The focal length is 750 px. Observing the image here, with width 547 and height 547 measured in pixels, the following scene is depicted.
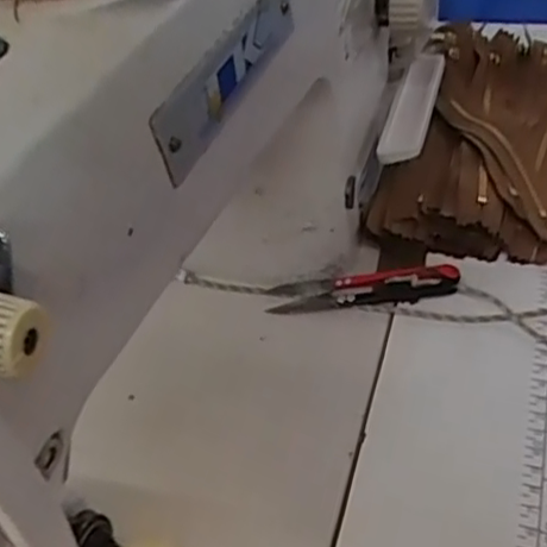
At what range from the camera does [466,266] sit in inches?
17.05

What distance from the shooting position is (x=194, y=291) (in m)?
0.44

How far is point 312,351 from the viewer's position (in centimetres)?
40.6

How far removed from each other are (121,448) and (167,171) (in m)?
0.19

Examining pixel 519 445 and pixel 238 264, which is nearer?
pixel 519 445

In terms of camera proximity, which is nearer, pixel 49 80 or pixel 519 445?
pixel 49 80

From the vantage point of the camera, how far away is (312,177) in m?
0.39

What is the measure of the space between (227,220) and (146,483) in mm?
145

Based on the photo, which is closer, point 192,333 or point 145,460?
point 145,460

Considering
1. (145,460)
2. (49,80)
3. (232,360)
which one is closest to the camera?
(49,80)

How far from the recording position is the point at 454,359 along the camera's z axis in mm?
390

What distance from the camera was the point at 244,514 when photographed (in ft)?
1.10

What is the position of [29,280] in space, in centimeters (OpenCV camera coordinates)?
(-5.5, 0.1, 16.8)

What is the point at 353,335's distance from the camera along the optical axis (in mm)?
410

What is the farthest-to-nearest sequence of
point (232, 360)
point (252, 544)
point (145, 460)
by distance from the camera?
point (232, 360) → point (145, 460) → point (252, 544)

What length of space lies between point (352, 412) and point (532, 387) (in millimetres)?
88

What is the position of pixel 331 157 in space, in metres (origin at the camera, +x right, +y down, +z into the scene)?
(0.029, -0.059, 0.385)

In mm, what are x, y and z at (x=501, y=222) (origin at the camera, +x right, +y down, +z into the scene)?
(128, -28, 426)

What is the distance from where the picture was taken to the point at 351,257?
43.5cm

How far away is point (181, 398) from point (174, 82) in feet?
0.68

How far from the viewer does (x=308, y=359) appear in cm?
40.3

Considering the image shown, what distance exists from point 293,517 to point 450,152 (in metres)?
0.26

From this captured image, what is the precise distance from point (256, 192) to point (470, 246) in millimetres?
131
